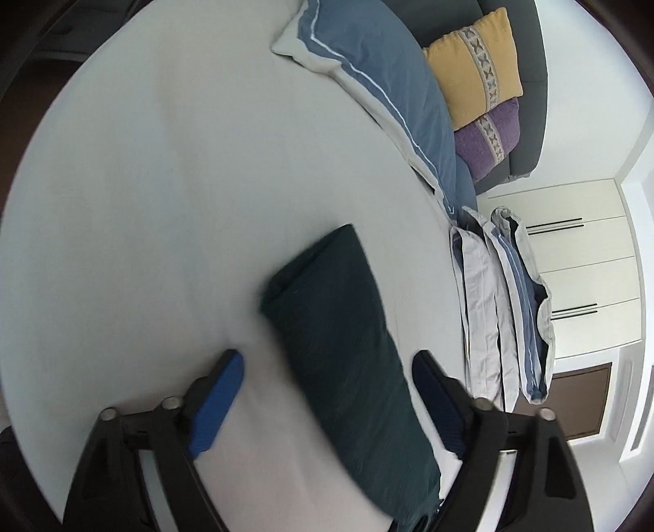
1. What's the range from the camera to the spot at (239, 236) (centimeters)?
11.9 cm
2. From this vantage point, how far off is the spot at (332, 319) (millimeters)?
148 mm
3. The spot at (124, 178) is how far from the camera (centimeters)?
7.2 cm
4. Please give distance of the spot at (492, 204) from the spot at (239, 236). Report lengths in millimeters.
2546 mm
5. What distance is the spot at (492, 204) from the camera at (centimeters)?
193.1 cm
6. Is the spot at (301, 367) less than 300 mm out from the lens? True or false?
true
